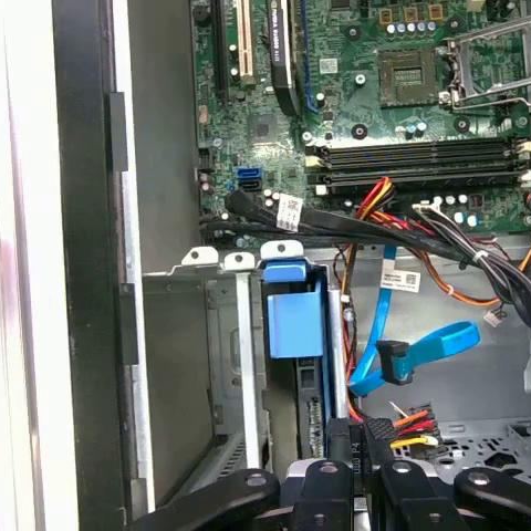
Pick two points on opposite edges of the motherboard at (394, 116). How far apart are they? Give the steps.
Real span ≈ 24.5 cm
Edge pixels: (196, 116), (530, 116)
Span in pixels = 530 - 196 = 334 px
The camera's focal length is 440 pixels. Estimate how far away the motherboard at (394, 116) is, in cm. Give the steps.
Depth = focal length · real span / span in pixels = 440 · 24.5 / 334 = 32.3 cm
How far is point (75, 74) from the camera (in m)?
0.167
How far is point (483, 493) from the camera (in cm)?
10.3
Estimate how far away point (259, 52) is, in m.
0.323
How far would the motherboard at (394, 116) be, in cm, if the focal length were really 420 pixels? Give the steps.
Depth = focal length · real span / span in pixels = 420 · 24.5 / 334 = 30.8 cm
